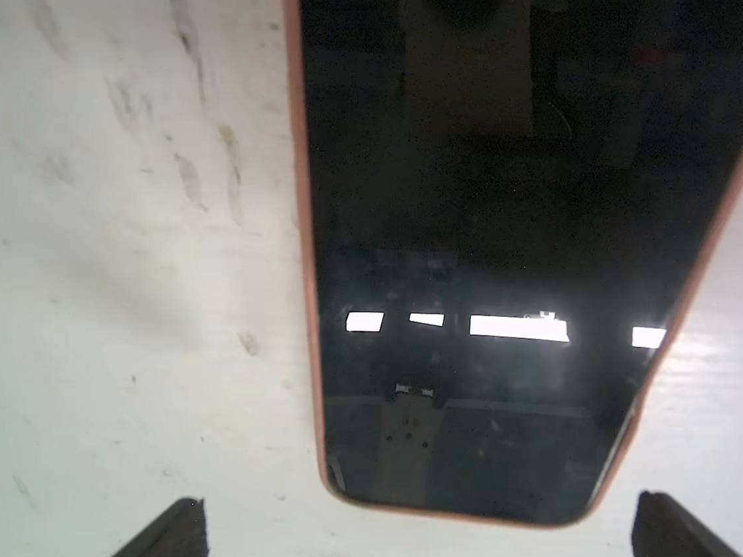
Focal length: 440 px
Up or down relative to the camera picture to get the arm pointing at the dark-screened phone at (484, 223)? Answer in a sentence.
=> Camera frame says up.
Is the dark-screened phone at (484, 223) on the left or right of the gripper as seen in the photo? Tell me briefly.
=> Right, as far as I can tell.
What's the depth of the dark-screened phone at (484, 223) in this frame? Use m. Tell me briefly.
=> Roughly 0.084 metres from the viewpoint.
